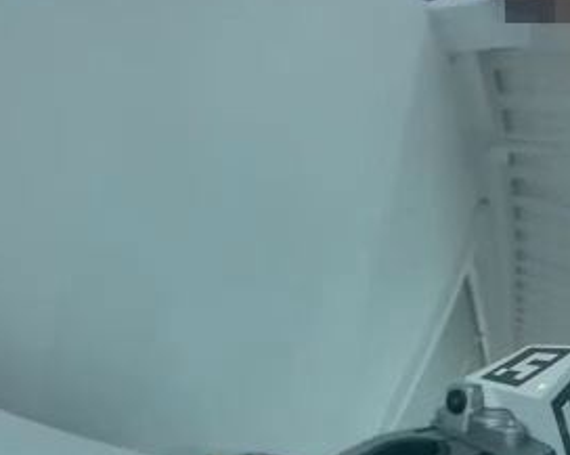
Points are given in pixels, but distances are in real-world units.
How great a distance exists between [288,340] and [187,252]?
0.39 m

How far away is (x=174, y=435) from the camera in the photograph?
1.953ft

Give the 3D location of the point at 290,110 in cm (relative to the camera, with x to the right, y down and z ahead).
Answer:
(1.2, -28.3, 79.0)

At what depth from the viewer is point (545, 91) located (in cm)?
135.1

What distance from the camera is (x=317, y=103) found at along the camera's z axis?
2.782ft

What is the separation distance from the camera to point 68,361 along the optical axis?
1.535 feet

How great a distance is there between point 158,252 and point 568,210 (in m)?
2.34

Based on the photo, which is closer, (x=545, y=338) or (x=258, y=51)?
(x=258, y=51)

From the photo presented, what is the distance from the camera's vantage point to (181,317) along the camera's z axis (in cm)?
62.2

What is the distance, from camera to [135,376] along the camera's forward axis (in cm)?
54.7

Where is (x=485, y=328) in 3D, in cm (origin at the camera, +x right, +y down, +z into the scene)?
(216.1, 94.9, 292.2)

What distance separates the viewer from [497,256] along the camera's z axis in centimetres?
212.1

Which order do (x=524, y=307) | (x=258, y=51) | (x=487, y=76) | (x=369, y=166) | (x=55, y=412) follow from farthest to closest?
1. (x=524, y=307)
2. (x=487, y=76)
3. (x=369, y=166)
4. (x=258, y=51)
5. (x=55, y=412)

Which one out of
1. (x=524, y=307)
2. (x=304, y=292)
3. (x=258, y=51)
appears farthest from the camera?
(x=524, y=307)

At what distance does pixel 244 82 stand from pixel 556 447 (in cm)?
76.7

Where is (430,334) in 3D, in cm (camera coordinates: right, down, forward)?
(79.3, 53.7, 153.7)

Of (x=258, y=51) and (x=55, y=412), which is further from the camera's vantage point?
(x=258, y=51)

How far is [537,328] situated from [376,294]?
9.340 ft

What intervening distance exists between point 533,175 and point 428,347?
4.204 feet

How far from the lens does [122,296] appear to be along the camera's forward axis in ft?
1.78

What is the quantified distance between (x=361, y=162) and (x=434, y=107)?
57.5 centimetres

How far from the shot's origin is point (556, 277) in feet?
6.92

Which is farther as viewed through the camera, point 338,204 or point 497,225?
point 497,225
